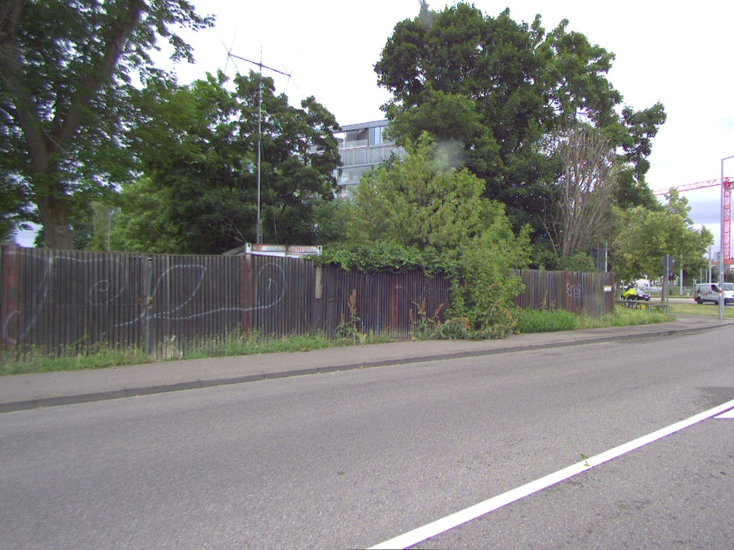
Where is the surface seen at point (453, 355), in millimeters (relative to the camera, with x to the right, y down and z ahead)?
(1895, 1690, 9697)

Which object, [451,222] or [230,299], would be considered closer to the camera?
[230,299]

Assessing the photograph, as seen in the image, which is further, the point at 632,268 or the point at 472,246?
the point at 632,268

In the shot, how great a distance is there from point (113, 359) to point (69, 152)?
8959 mm

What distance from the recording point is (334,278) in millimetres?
11233

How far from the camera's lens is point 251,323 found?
10.2m

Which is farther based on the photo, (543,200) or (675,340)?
(543,200)

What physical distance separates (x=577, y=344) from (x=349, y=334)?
19.2 feet

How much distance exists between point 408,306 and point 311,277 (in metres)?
2.69

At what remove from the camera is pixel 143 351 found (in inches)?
354

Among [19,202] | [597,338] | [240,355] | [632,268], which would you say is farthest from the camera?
[632,268]

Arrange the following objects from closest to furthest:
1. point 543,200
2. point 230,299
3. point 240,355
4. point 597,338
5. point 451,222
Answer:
point 240,355
point 230,299
point 597,338
point 451,222
point 543,200

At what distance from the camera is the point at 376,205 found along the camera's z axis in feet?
55.5

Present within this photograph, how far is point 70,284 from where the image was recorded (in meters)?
8.39

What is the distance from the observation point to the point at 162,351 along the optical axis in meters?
9.09

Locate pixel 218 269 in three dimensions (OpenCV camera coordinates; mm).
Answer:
(-3099, -114, 9736)

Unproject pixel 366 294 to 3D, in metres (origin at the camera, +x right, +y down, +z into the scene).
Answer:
(0.02, 0.50, 11.85)

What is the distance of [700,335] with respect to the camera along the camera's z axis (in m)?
13.4

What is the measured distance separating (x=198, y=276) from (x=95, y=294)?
70.8 inches

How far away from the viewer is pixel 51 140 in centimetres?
1391

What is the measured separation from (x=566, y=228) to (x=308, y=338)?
12.8m

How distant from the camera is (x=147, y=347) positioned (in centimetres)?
906

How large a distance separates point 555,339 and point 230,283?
335 inches
